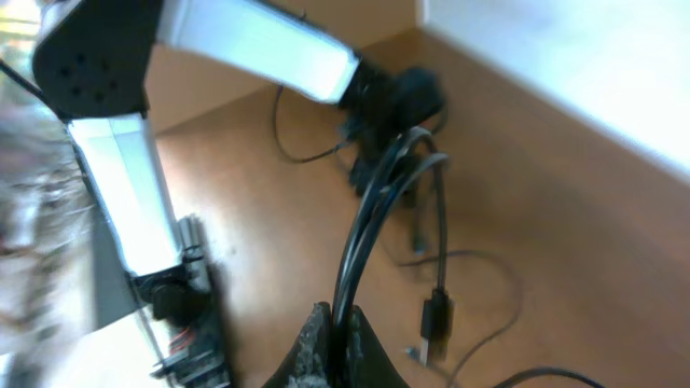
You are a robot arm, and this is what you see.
Out of the spot at pixel [613, 227] and the spot at pixel [601, 66], closest to the camera is the spot at pixel [613, 227].
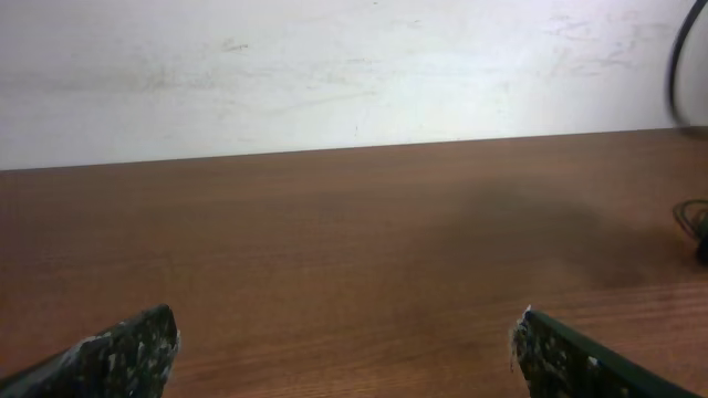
Out of the spot at pixel [90, 19] and the spot at pixel [626, 257], closest to the camera is the spot at pixel [626, 257].
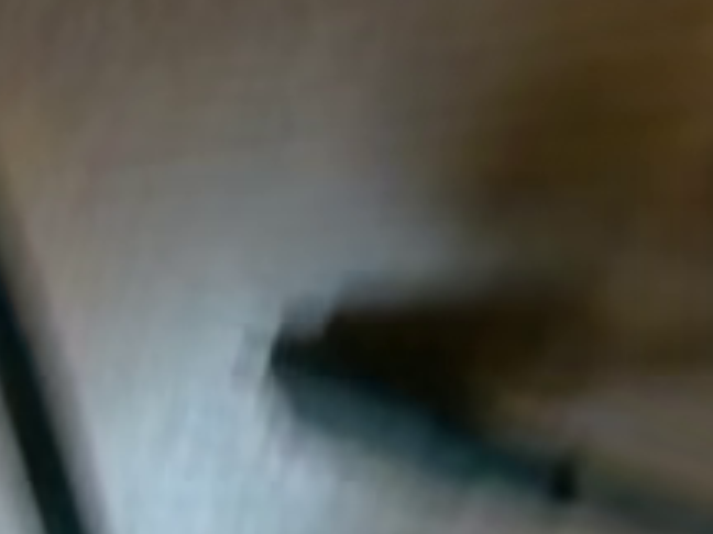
Out of the spot at pixel [298, 499] and the spot at pixel [14, 433], closest to the camera is the spot at pixel [298, 499].
